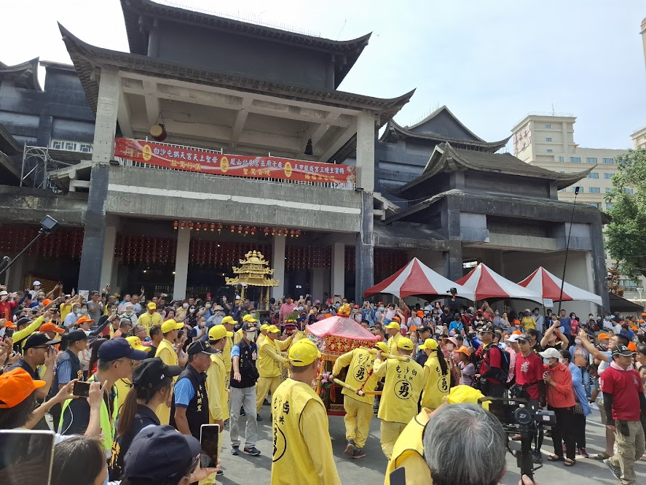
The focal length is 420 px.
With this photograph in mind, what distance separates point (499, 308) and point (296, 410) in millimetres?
23584

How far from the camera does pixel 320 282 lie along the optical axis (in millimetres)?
20969

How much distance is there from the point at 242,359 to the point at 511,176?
1944 centimetres

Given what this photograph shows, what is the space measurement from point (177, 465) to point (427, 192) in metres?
22.3

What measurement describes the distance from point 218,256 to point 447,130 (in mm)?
18634

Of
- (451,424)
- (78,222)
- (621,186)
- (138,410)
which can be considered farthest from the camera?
(621,186)

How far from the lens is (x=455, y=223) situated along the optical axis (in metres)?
19.3

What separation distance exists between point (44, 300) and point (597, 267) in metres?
23.1

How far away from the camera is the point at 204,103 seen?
17016 mm

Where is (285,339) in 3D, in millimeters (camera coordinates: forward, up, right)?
(8188, -1901, -743)

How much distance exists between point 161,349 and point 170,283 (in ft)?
54.1

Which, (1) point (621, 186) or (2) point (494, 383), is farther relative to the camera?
(1) point (621, 186)

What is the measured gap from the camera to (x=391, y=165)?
26656 millimetres

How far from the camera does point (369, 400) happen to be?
231 inches

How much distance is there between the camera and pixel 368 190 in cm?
1752

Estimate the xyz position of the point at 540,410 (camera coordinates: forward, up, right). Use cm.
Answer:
(243, -98, 127)

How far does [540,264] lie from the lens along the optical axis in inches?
913

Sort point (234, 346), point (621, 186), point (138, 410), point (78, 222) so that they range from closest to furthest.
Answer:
point (138, 410) → point (234, 346) → point (78, 222) → point (621, 186)

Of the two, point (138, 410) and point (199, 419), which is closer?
point (138, 410)

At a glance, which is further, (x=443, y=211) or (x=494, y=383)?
(x=443, y=211)

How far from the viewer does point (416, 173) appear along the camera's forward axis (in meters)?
27.0

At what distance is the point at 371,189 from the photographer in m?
17.6

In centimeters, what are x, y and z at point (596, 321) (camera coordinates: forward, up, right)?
(1764, -336, 1158)
